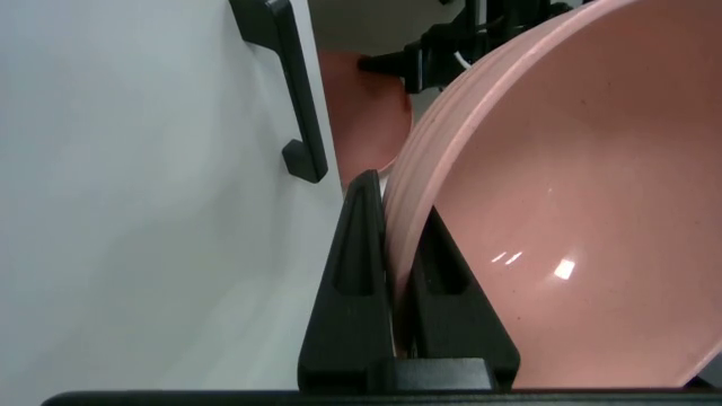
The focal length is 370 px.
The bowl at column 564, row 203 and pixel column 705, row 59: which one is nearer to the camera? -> Between the bowl at column 564, row 203 and pixel column 705, row 59, the lens is nearest to pixel column 705, row 59.
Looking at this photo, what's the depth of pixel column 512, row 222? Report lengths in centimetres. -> Pixel column 512, row 222 lies at roughly 15.9 centimetres from the camera.
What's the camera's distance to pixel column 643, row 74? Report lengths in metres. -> Looking through the camera, pixel column 643, row 74 is about 0.123 metres away.
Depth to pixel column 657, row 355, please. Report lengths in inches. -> The camera sees pixel column 657, row 355 at a depth of 5.8 inches.
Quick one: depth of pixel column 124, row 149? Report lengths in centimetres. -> In camera coordinates, pixel column 124, row 149 has a depth of 11.3 centimetres.
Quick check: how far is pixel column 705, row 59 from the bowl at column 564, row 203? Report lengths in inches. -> The estimated distance from the bowl at column 564, row 203 to pixel column 705, row 59 is 2.6 inches.
